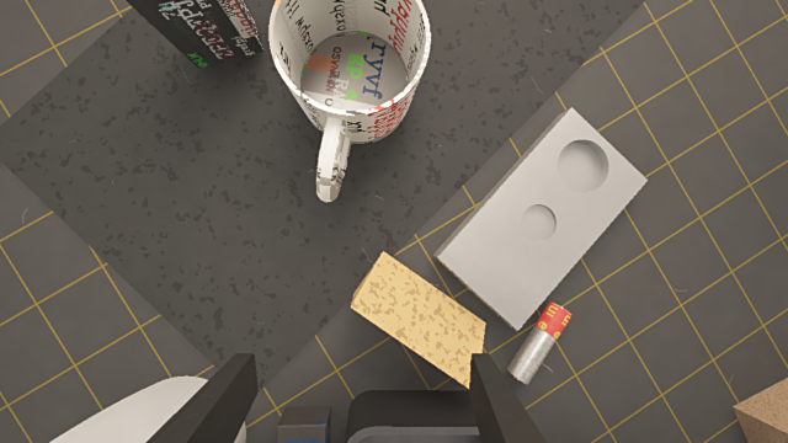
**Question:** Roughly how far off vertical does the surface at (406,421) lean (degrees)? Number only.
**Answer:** 2

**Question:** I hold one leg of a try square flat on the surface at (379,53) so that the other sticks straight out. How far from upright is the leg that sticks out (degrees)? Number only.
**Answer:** 0

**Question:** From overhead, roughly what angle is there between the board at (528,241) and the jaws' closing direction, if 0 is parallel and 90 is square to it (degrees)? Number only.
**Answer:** 47

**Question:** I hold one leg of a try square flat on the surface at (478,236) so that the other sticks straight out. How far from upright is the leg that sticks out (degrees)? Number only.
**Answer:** 0

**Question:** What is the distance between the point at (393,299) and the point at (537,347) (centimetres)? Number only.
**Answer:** 9

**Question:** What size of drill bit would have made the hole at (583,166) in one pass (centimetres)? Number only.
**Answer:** 3

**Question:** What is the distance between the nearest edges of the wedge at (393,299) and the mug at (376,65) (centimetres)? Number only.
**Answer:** 5

